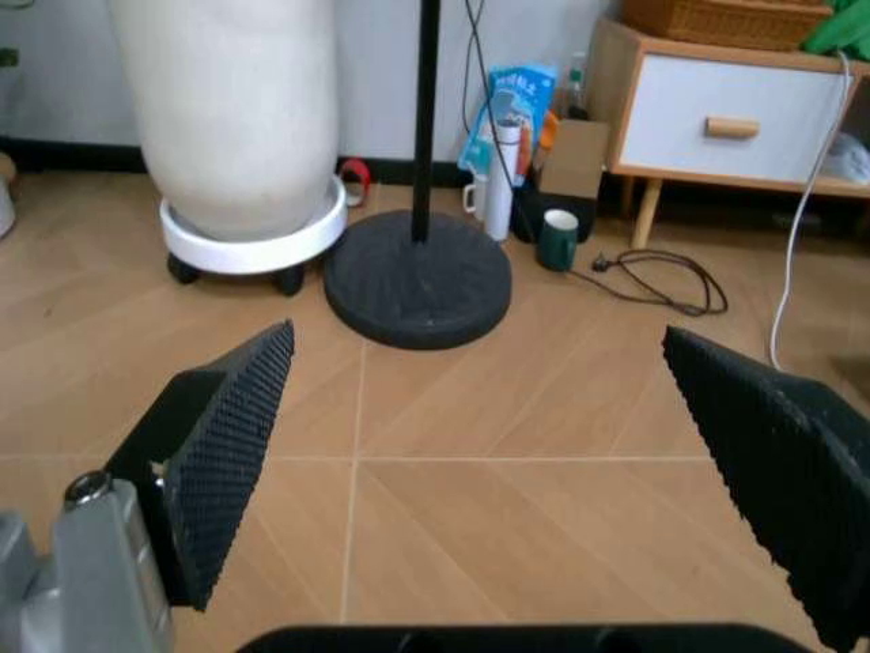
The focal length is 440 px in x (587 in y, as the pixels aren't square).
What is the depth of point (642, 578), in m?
0.584
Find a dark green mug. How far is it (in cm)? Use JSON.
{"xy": [558, 244], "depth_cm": 103.8}
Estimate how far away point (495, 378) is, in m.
0.819
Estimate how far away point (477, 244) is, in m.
1.037
